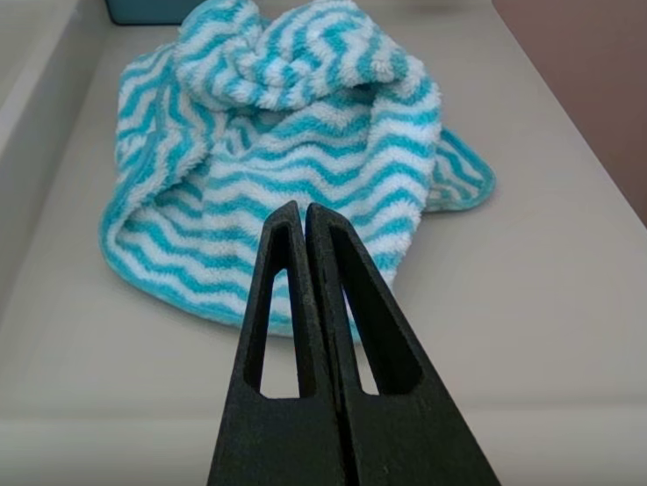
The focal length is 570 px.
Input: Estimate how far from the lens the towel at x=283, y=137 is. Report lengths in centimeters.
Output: 32.9 centimeters
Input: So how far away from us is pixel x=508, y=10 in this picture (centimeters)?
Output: 54.4 centimeters
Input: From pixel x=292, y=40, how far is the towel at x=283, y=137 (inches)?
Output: 2.1 inches
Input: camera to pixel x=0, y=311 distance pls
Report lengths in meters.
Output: 0.281 meters
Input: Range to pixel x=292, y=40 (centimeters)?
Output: 31.8 centimeters
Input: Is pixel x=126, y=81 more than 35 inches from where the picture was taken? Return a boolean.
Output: false
